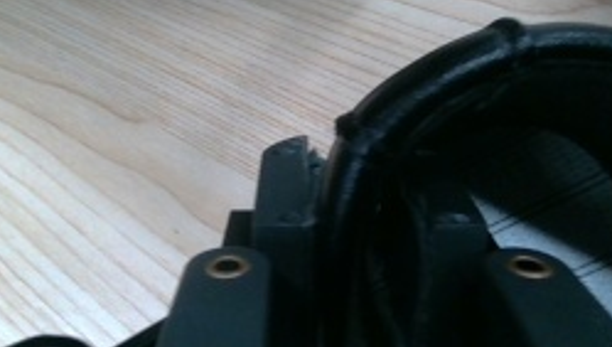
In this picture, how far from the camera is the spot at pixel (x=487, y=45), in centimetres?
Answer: The depth is 7.6 centimetres.
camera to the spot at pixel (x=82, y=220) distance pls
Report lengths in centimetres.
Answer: The spot at pixel (x=82, y=220) sits about 18.6 centimetres away.
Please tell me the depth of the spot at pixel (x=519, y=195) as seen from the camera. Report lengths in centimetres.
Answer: Close to 13.6 centimetres.
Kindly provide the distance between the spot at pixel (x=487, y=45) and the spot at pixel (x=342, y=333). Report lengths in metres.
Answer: 0.047 metres
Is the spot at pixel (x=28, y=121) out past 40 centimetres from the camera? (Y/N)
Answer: N
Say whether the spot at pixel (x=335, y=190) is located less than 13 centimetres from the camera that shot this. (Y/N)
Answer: Y
